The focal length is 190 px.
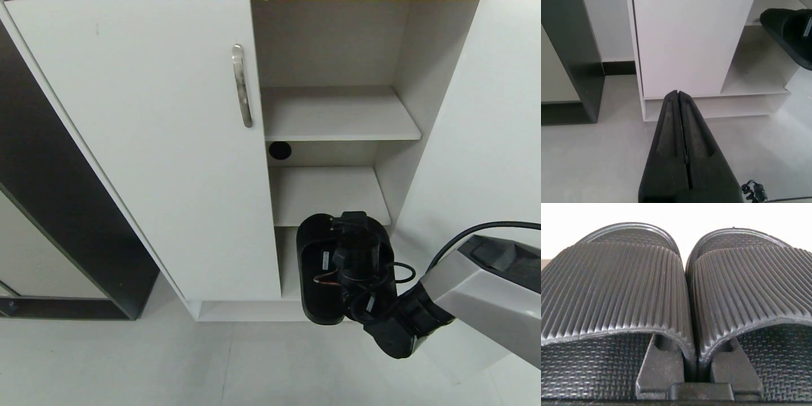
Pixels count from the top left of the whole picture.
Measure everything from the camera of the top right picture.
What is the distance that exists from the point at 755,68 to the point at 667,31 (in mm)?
299

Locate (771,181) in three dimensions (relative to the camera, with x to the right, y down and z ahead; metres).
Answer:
(0.218, 0.185, 0.460)

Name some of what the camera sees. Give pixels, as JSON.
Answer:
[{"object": "slippers", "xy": [796, 29]}]

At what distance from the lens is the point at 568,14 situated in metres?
0.367

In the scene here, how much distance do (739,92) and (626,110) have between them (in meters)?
0.298

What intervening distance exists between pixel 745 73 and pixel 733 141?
6.95 inches

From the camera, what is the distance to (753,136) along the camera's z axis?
52.4 cm

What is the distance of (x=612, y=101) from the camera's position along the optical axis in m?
0.548

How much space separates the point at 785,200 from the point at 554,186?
51.5 cm

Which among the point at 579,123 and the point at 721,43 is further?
the point at 579,123

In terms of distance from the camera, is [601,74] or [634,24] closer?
[634,24]

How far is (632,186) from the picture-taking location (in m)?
0.421

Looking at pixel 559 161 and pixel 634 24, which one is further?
pixel 559 161

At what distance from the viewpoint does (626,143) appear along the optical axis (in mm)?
478

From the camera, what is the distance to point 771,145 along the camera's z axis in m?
0.512

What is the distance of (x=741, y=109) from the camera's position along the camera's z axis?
0.548 metres

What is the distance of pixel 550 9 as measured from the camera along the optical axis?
0.298m

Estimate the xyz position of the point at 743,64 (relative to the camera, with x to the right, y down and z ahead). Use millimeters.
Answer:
(176, -96, 529)
